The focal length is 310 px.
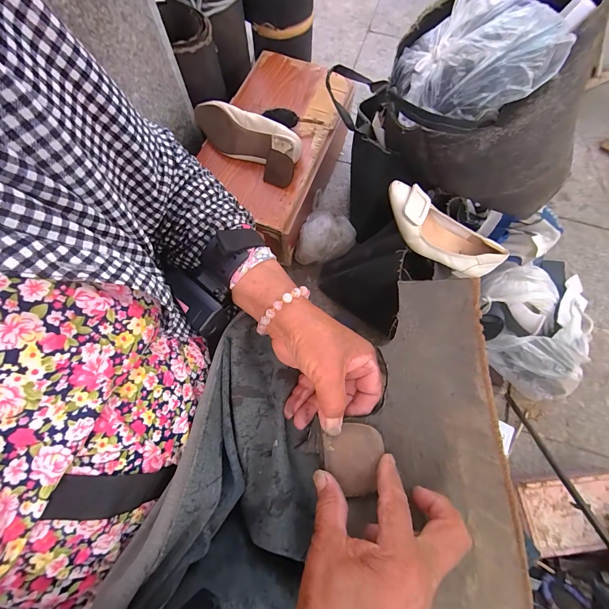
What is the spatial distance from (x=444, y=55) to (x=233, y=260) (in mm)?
430

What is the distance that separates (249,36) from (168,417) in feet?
3.344

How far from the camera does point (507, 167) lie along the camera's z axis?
0.466 m

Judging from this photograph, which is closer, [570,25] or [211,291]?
[211,291]

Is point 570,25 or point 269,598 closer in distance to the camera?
point 269,598

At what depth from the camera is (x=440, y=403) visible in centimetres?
26.3

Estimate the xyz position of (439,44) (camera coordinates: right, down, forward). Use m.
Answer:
(0.193, -0.373, 0.438)

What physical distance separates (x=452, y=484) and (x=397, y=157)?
1.816 feet

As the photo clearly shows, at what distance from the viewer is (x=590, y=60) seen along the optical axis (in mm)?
393

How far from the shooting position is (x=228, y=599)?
0.244m

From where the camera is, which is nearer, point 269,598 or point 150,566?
point 150,566

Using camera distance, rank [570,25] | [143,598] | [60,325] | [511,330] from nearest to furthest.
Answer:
[60,325] → [143,598] → [570,25] → [511,330]

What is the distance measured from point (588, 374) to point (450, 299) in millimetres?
655

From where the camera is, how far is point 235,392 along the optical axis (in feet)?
0.881

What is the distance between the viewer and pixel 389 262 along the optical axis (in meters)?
0.548

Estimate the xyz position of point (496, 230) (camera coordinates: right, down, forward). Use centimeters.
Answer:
(38.7, -14.8, 61.6)

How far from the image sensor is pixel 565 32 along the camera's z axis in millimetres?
378

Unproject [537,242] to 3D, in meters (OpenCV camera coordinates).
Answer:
(0.446, -0.120, 0.586)

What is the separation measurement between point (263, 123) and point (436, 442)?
0.609 meters

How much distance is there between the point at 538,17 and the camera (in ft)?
1.225

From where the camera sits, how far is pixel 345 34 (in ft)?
3.654

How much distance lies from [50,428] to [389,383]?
0.239m

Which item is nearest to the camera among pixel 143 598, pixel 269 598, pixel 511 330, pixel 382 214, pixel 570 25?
pixel 143 598
